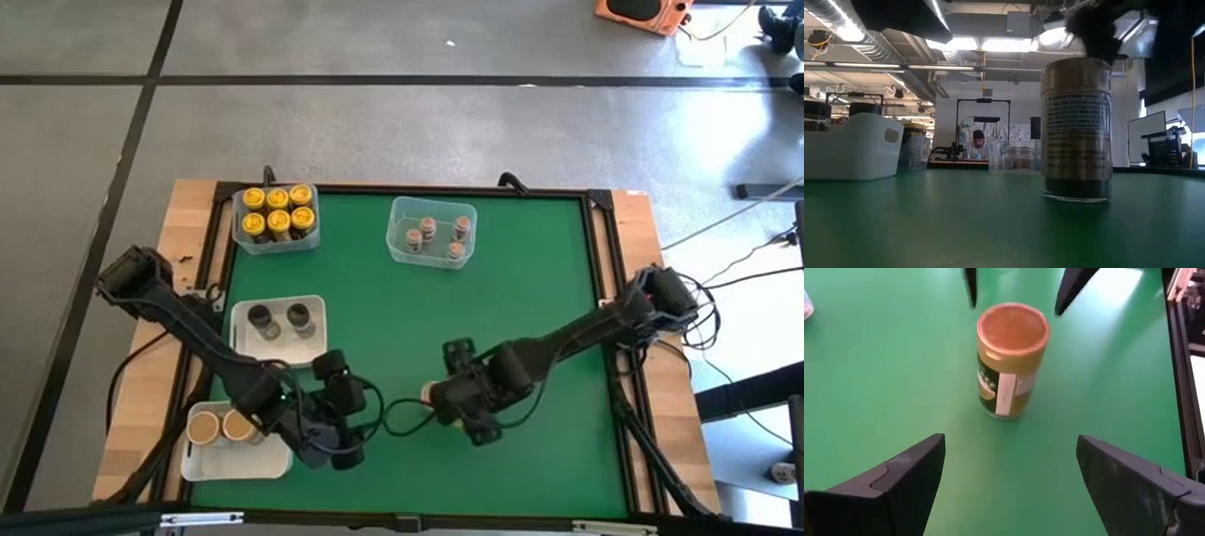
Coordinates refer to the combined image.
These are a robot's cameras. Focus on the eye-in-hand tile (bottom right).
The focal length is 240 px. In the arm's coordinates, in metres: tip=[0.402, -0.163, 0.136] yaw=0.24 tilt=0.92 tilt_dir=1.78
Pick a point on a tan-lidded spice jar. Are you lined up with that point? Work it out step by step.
Tan-lidded spice jar: pixel (1012, 361)
Going straight down, the gripper lands at: (987, 505)
Offset right in the image: about 0.014 m
Offset up in the image: about 0.087 m
Image right, in the arm's axes = (cos(yaw), sin(yaw)) = (cos(0.24), sin(0.24)) = (0.971, 0.238)
Image up, in the arm's axes = (-sin(yaw), cos(yaw)) = (-0.238, 0.971)
Move = offset right * image right + offset up * image up = 0.014 * (0.971, 0.238) + 0.087 * (-0.238, 0.971) = (-0.007, 0.088) m
New position = tip + move = (0.402, -0.163) + (-0.007, 0.088) = (0.395, -0.075) m
Length of the move = sqrt((-0.007)^2 + 0.088^2) = 0.088 m
Lined up (within 0.02 m)? 0.088 >= 0.02, so no
